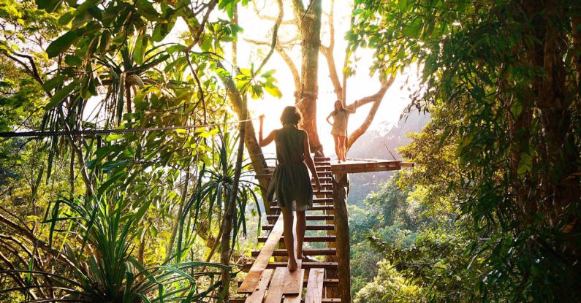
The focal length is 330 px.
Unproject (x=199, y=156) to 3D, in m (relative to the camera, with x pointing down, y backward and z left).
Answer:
(0.03, -2.24, 0.61)

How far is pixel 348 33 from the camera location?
250 centimetres

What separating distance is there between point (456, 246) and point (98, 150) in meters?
3.51

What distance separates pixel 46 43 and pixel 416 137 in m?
5.13

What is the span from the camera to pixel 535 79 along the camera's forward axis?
1.26 m

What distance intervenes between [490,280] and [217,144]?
190 cm

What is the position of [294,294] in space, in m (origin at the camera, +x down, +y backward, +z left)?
(0.80, -1.84, -0.02)

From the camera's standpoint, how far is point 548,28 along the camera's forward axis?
3.91 feet

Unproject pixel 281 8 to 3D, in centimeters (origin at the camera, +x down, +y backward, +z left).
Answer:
(-101, -233, 6)

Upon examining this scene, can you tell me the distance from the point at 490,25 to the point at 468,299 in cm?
230

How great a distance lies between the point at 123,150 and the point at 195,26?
0.85m

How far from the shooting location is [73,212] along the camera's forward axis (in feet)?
6.94

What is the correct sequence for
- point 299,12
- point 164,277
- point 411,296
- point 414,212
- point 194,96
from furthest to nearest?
point 414,212 → point 299,12 → point 411,296 → point 194,96 → point 164,277

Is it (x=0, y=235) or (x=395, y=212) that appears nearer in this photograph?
(x=0, y=235)

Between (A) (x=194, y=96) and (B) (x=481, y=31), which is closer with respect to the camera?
(B) (x=481, y=31)

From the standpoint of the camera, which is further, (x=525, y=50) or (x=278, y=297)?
(x=278, y=297)

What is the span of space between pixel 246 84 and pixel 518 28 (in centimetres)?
115

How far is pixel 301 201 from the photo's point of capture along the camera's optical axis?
2.25 m

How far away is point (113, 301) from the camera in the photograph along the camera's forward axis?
5.43ft

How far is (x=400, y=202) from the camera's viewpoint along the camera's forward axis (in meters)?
17.9

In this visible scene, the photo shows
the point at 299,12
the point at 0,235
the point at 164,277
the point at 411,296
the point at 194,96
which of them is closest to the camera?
the point at 164,277

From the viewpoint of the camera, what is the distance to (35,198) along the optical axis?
6285 millimetres

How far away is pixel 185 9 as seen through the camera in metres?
1.57
